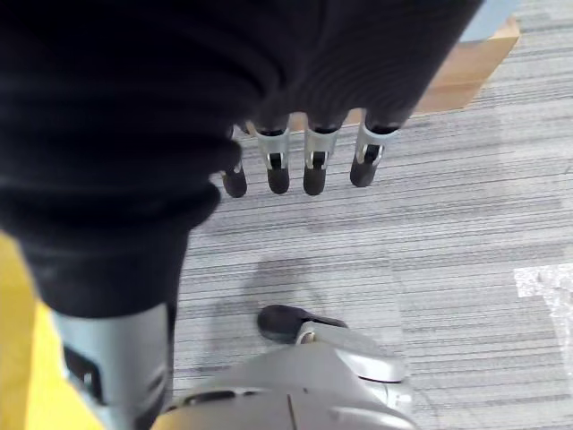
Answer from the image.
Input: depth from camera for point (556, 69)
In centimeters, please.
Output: Approximately 60.8cm
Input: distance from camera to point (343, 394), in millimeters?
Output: Approximately 128mm
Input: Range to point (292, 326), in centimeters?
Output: Approximately 52.5cm
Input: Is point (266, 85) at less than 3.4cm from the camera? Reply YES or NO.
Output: NO
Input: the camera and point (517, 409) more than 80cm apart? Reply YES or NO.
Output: NO
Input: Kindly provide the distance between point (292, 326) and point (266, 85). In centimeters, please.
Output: Approximately 50.7cm
